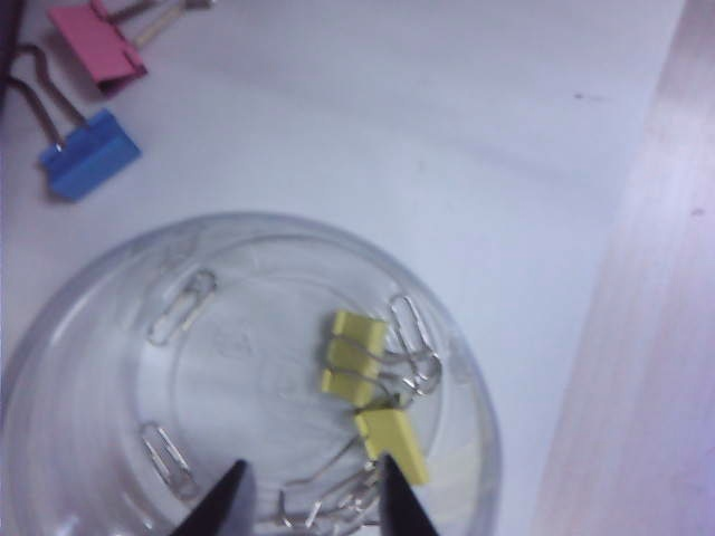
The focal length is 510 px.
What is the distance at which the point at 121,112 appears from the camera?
16.0cm

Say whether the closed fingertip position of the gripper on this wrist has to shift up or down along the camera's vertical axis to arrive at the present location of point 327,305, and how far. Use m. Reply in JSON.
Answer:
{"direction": "up", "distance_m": 0.026}

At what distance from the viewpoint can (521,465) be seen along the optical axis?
0.537 ft

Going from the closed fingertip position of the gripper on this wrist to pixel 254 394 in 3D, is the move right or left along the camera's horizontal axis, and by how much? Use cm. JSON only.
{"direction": "left", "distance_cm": 2.6}

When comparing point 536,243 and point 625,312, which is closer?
point 536,243

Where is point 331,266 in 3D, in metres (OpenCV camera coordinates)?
(-0.011, -0.001, 0.162)

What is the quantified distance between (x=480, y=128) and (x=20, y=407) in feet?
0.556

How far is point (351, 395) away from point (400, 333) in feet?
0.082

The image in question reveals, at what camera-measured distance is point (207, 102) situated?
0.527 feet

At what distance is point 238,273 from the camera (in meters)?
0.161

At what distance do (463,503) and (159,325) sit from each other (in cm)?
11.2

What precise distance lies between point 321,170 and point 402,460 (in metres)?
0.093

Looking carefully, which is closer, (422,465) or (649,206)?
(422,465)

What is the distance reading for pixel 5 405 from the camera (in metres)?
0.158

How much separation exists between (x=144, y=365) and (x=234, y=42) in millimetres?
106

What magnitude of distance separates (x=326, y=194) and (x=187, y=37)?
66 mm

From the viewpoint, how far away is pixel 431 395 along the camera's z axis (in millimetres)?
163

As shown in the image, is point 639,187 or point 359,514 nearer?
point 359,514

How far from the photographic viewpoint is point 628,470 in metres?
0.224

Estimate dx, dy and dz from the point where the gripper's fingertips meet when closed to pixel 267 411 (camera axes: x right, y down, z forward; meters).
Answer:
(-0.022, 0.007, 0.066)

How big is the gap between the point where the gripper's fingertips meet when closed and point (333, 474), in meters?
0.071

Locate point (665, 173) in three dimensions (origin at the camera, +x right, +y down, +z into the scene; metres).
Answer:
(0.131, -0.042, 0.223)

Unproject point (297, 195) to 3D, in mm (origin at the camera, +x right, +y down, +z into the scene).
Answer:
(-22, -23, 162)

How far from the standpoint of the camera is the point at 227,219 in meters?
0.161

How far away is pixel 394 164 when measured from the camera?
0.163m
